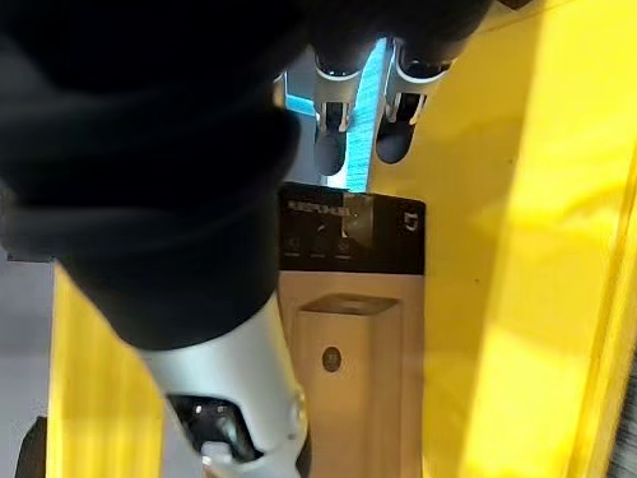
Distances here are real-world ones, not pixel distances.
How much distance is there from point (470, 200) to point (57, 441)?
509 millimetres

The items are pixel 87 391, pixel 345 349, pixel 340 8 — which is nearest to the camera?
pixel 340 8

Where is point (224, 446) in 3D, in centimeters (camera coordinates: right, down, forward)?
(-2.2, 4.7, 8.8)

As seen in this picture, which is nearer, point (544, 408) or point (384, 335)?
point (544, 408)

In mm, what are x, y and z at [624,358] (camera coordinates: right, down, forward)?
(342, 134, 446)

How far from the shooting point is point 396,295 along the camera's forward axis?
579 mm

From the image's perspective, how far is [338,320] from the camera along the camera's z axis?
531mm

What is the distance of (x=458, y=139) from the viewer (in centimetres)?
55.8

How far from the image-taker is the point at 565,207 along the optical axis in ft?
1.43

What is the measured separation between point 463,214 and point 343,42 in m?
0.52

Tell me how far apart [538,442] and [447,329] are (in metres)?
0.17

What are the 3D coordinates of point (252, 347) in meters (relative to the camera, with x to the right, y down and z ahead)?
(-0.014, 0.023, 0.082)

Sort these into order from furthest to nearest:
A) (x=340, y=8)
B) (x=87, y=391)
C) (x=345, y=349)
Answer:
1. (x=345, y=349)
2. (x=87, y=391)
3. (x=340, y=8)

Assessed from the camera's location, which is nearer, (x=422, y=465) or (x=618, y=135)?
(x=618, y=135)

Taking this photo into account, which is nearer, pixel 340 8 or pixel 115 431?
pixel 340 8

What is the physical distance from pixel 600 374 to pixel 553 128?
27.2 centimetres

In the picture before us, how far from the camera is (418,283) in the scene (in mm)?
597

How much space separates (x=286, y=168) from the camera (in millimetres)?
68

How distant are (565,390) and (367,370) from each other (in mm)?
236

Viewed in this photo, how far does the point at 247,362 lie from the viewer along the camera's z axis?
0.08 m

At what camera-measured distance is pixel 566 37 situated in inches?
17.13

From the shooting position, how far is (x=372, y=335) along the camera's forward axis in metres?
0.56

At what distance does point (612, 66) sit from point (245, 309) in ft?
1.60
